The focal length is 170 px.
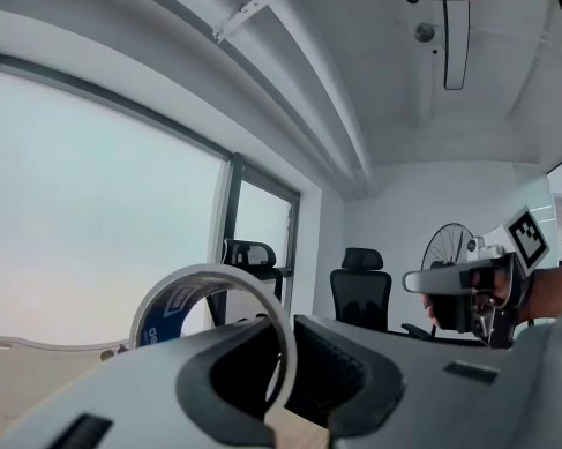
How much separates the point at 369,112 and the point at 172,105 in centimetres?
261.5

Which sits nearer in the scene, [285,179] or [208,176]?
[208,176]

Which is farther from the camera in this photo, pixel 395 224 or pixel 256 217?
pixel 395 224

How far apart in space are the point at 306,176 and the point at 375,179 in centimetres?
101.5

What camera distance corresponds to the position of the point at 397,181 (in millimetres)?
2195

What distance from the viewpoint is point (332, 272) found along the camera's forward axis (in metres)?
1.244

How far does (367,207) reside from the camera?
2394 millimetres

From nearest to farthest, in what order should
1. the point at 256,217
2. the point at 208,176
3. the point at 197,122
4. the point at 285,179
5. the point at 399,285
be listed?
1. the point at 197,122
2. the point at 208,176
3. the point at 256,217
4. the point at 285,179
5. the point at 399,285

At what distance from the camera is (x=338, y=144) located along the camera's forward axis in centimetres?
133.6

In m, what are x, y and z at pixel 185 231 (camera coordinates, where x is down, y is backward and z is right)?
(0.036, -0.933, -0.555)

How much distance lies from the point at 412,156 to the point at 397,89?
972 mm

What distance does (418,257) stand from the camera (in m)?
1.867

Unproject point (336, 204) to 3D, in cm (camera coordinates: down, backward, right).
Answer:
(-26.4, -223.6, 73.1)

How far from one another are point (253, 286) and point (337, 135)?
1.483 m

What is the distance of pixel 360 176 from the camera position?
1.872 metres

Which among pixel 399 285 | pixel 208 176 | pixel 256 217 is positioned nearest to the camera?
pixel 208 176

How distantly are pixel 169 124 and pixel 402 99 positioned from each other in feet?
8.897

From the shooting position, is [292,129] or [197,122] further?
[292,129]

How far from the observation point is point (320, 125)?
3.545 feet

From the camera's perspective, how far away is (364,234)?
7.730 ft

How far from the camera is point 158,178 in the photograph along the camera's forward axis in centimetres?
79.4

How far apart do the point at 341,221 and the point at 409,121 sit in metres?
1.949

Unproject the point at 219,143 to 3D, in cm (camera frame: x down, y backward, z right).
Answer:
(-52.6, -104.2, -39.3)
